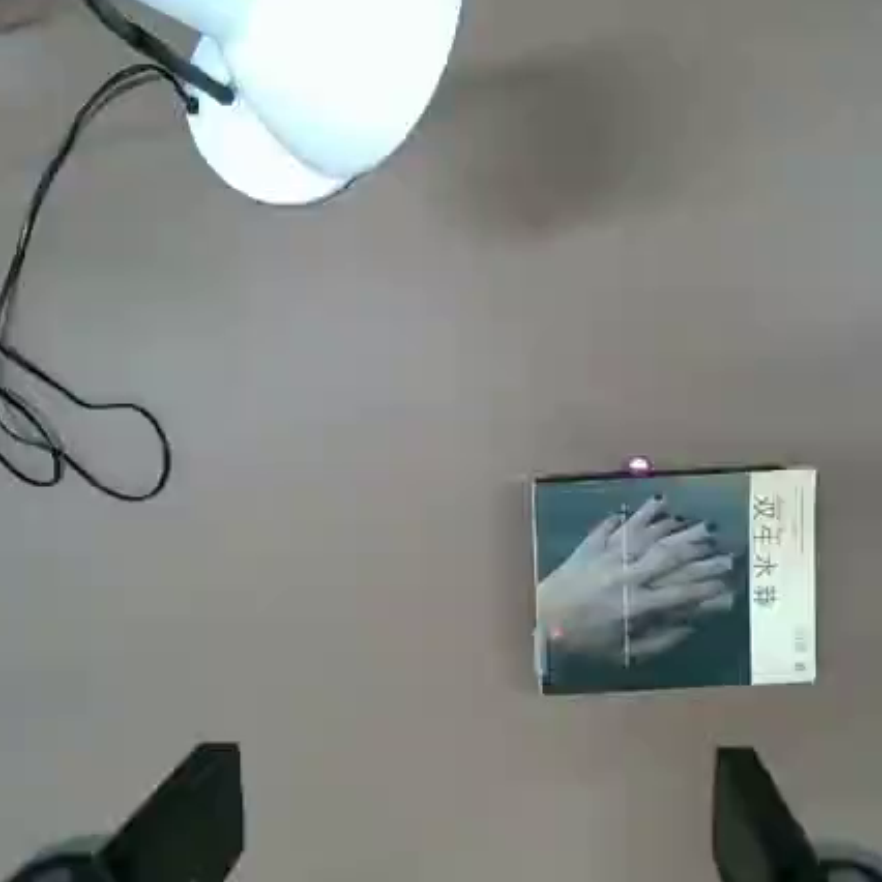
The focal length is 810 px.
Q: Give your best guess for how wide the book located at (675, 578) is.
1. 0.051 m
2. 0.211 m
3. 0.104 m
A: 2
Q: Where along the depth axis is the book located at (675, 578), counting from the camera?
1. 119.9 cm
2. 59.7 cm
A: 2
